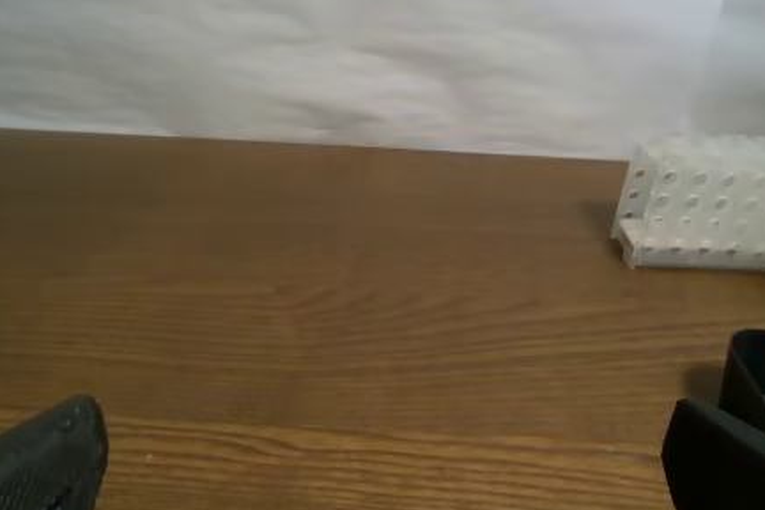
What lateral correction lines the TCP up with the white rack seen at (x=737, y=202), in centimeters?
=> 25.1 centimeters to the right
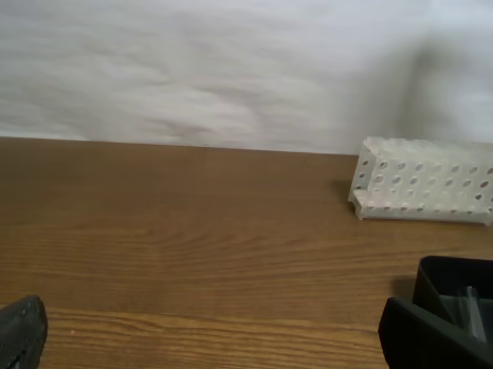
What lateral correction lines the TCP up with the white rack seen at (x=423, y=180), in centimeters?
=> 25.1 centimeters to the right
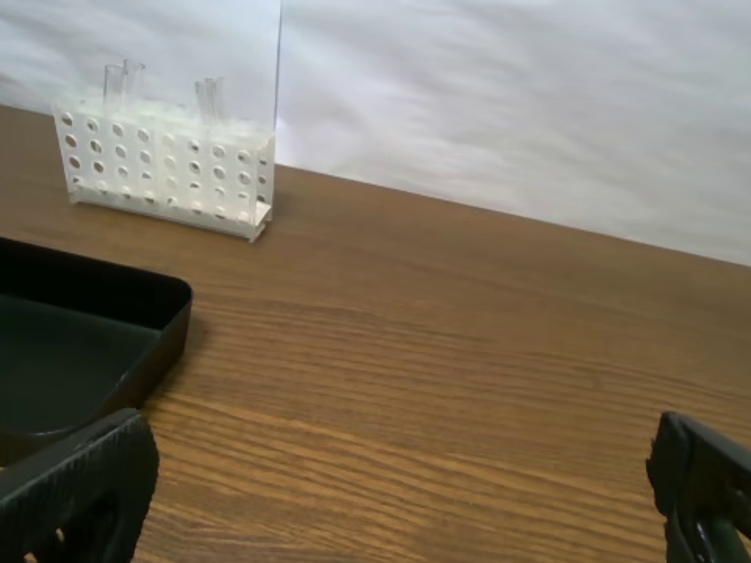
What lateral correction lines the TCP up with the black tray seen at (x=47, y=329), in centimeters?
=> 23.6 centimeters to the left
